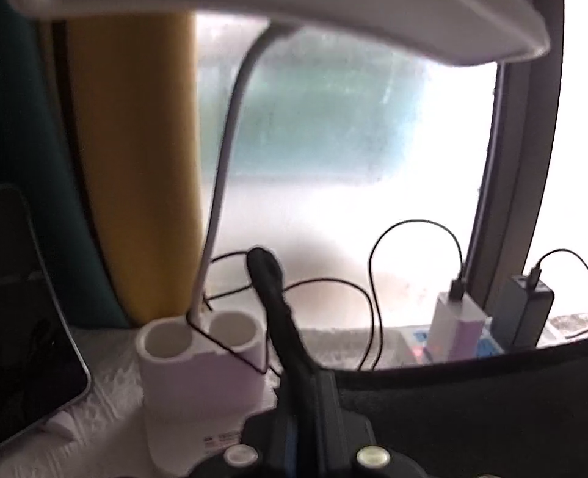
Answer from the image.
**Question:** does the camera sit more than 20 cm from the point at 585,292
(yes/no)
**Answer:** Yes.

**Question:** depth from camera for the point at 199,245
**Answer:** 30.6 cm.

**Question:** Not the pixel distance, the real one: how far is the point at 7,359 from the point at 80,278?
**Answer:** 9.6 cm.

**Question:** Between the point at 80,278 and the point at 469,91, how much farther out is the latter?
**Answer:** 14.0 cm.

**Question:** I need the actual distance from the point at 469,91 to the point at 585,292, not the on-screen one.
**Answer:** 37.3 cm.

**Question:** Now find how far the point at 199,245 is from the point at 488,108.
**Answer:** 39.8 cm.

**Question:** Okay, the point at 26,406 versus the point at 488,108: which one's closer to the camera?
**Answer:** The point at 26,406.

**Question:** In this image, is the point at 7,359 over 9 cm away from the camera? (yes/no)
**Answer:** Yes.

